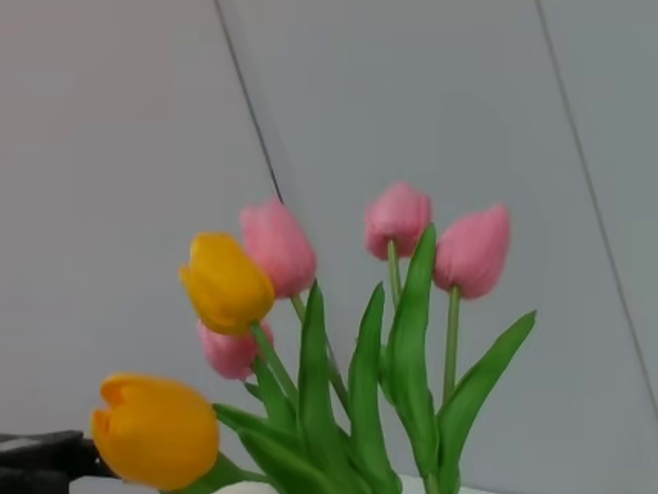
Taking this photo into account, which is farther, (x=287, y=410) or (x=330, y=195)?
(x=330, y=195)

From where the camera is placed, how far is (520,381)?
2.588 ft

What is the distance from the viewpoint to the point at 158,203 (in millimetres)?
906

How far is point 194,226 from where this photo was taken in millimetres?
926

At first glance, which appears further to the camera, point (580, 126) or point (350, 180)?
point (350, 180)

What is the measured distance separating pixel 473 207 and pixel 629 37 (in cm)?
19.3

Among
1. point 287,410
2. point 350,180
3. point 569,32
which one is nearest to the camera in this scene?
point 287,410

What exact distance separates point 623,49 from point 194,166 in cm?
43.5

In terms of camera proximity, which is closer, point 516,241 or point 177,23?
point 516,241

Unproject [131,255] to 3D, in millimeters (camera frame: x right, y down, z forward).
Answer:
(-187, 8, 889)

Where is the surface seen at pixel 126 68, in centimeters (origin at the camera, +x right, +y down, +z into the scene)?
(-19.0, -16.8, 89.1)

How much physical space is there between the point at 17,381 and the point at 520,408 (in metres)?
0.435

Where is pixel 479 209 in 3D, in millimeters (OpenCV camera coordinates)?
(118, -29, 768)

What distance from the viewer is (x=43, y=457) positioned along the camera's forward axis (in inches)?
18.88

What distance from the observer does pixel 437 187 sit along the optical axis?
798 millimetres

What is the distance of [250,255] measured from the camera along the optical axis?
1.385 feet

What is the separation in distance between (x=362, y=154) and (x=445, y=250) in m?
0.443

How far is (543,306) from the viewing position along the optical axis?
0.746 m

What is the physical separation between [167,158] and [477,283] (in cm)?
54.5

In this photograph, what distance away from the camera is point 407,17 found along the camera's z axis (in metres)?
0.773

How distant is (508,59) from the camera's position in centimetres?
70.7

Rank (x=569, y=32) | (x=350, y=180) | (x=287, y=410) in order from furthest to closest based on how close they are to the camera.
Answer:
1. (x=350, y=180)
2. (x=569, y=32)
3. (x=287, y=410)

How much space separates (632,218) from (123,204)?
1.491 ft
